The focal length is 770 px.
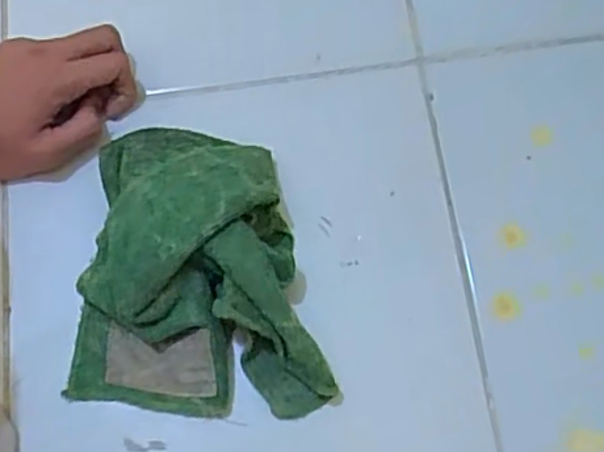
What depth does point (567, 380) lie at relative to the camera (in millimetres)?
473

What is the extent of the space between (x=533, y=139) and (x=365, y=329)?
0.571 ft

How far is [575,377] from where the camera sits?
0.474 metres

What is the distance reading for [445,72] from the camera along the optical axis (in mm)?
539

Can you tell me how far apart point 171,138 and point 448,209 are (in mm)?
189

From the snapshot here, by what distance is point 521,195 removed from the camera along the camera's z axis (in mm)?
514

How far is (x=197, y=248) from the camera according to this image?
17.85 inches

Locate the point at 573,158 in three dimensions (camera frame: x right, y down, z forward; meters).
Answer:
(0.184, -0.046, 0.523)

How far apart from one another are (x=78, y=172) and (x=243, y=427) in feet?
0.677

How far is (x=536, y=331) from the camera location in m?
0.482

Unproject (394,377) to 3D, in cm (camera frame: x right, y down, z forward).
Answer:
(5.8, 9.4, 47.7)

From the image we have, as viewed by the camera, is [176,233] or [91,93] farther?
[91,93]

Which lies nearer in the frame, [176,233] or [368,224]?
[176,233]

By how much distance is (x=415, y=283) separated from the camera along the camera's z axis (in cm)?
49.5

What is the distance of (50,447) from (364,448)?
0.193m

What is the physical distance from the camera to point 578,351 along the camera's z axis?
478 millimetres

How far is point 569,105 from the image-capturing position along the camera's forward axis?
1.752 ft

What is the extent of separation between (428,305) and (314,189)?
108mm

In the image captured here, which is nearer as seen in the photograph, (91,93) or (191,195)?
(191,195)

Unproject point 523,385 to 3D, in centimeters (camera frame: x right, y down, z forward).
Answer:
(13.6, 9.8, 47.3)

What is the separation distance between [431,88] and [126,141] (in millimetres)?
211
